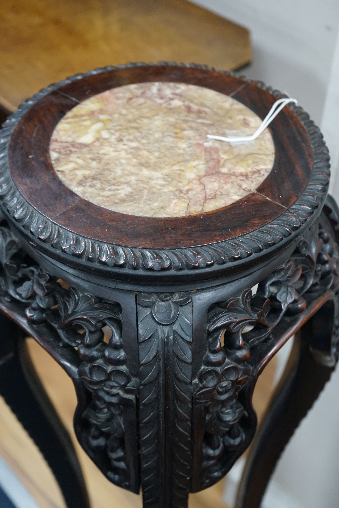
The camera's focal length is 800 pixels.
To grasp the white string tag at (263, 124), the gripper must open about 0.5cm.
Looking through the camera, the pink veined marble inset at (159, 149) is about 71.4cm away.
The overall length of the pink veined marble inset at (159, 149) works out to 20.0cm.
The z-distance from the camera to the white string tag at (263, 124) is 74.5cm.
